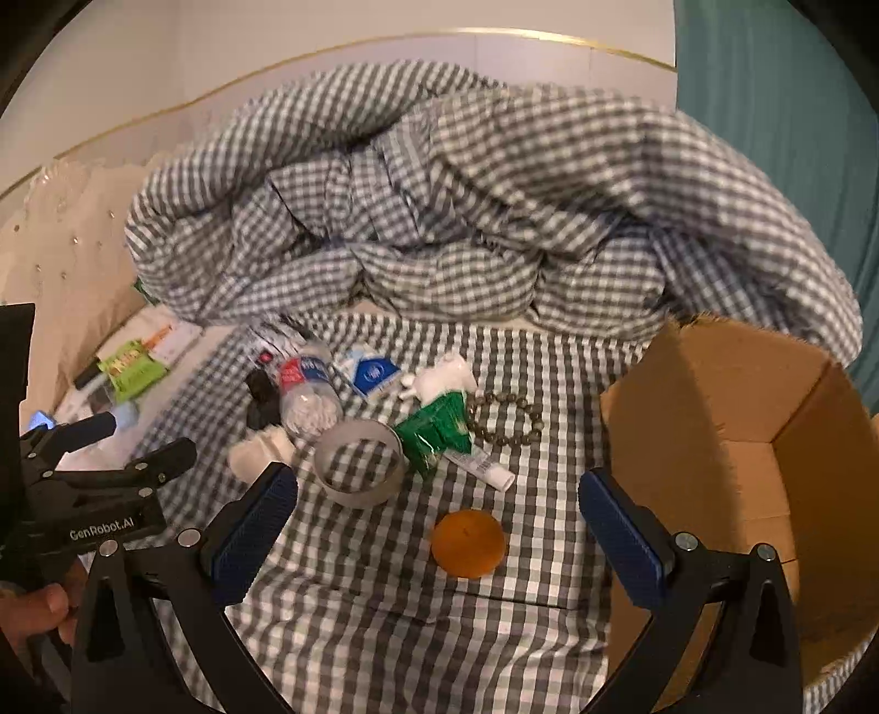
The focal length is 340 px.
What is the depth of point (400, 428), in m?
0.328
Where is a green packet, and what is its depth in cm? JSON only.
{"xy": [438, 427], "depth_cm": 30.0}
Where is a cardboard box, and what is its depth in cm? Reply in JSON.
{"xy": [706, 405], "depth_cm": 15.3}
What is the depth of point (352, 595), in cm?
21.4
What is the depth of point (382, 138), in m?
0.405
